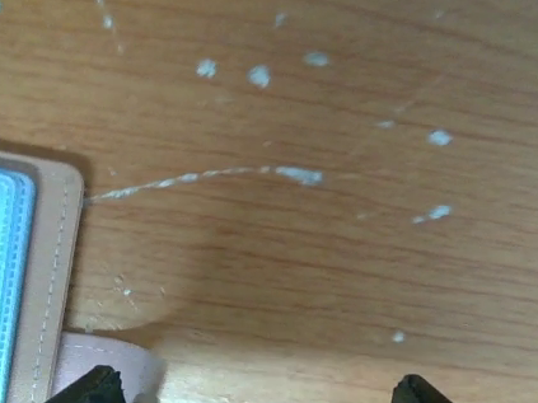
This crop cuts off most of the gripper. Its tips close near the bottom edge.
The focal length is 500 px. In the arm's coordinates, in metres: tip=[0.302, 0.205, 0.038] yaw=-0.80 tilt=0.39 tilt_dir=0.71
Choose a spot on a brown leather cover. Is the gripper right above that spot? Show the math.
Brown leather cover: pixel (59, 182)
Where the gripper would land: (260, 344)
Gap right in the image ~ -0.047 m
Gap up in the image ~ 0.040 m
Image right, in the arm's axes = (cos(yaw), sin(yaw)) = (cos(-0.80), sin(-0.80)) = (0.697, -0.717)
Image up, in the arm's axes = (-sin(yaw), cos(yaw)) = (0.717, 0.697)
Move = gap right * image right + gap up * image up = -0.047 * (0.697, -0.717) + 0.040 * (0.717, 0.697) = (-0.004, 0.062) m
New position = tip + move = (0.302, 0.205) + (-0.004, 0.062) = (0.298, 0.267) m
Distance to move = sqrt((-0.004)**2 + 0.062**2) = 0.062 m
Lined up (within 0.02 m)? 0.062 >= 0.02, so no
